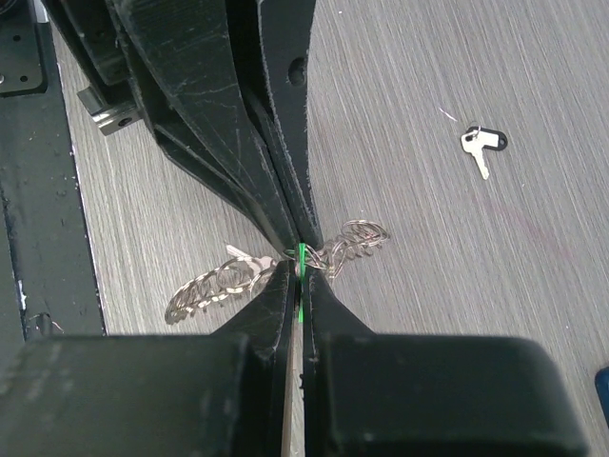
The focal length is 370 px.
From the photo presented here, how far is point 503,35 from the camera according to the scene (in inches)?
16.72

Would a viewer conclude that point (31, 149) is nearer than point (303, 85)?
No

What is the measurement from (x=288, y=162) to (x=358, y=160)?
0.831 feet

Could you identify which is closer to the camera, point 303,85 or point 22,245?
point 303,85

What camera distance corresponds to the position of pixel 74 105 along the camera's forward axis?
13.41 inches

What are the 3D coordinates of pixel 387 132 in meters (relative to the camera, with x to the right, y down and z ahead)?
(0.084, -0.098, 0.384)

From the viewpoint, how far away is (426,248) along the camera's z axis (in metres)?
0.372

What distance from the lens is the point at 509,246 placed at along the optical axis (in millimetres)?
386

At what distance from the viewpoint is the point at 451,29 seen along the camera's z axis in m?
0.415

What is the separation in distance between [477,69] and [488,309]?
262 millimetres

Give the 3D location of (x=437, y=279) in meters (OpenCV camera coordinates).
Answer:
(0.130, 0.051, 0.369)

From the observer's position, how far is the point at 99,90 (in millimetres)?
134

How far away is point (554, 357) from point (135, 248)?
423mm

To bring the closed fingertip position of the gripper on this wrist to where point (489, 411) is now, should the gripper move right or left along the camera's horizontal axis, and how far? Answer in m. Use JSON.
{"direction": "right", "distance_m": 0.018}

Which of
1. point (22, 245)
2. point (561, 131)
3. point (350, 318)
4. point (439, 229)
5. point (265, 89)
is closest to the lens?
point (350, 318)

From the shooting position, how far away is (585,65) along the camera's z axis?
436 millimetres

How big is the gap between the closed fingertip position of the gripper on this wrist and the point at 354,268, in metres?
0.215

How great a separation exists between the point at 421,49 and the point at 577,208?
24.4cm

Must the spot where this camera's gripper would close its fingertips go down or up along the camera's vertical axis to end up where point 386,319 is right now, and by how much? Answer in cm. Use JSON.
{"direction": "down", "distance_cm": 6.9}

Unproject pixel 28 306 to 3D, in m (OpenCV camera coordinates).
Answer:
(-0.233, 0.066, 0.309)

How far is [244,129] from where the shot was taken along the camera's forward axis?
0.382 ft

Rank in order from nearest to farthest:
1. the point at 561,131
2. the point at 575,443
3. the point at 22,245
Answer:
1. the point at 575,443
2. the point at 22,245
3. the point at 561,131

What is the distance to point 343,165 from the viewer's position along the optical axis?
371 millimetres

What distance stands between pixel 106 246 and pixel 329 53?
0.947 feet

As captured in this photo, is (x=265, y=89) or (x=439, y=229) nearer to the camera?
(x=265, y=89)

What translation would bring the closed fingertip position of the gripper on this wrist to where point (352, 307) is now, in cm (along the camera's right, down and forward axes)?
(4.7, 5.7, 20.3)

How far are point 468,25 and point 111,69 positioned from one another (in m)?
0.434
